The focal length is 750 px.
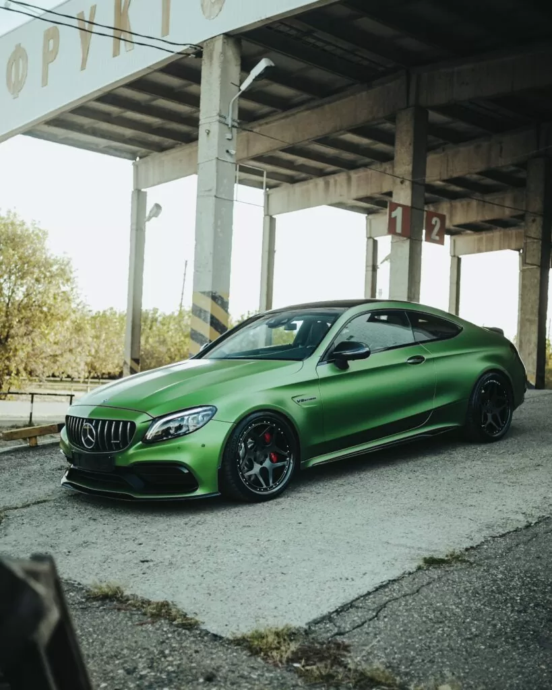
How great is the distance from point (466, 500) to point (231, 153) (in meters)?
11.3

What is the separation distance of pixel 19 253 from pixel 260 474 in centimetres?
2949

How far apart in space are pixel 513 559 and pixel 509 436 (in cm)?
409

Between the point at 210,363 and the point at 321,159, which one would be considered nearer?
the point at 210,363

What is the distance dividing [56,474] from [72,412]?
1.49 m

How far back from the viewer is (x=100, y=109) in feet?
81.0

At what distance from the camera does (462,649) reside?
299cm

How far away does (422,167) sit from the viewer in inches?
818

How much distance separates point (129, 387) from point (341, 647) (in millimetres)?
3349

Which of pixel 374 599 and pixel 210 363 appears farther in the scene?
pixel 210 363

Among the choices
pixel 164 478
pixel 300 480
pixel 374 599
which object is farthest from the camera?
pixel 300 480

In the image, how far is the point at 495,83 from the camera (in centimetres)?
1817

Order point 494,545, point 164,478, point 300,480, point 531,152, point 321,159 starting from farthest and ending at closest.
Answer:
1. point 321,159
2. point 531,152
3. point 300,480
4. point 164,478
5. point 494,545

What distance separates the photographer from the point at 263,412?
18.3 ft

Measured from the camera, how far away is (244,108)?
23656 mm

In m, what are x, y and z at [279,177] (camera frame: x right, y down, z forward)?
(0.14, -7.18, 32.22)

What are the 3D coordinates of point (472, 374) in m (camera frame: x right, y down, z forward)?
(1.87, 0.29, 7.15)

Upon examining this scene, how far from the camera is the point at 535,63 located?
690 inches

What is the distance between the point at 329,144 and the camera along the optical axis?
88.4ft

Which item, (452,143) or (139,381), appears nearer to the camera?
(139,381)

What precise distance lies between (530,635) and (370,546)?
4.34 ft

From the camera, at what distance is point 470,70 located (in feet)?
61.1

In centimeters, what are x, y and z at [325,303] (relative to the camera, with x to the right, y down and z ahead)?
(47, -39, 704)
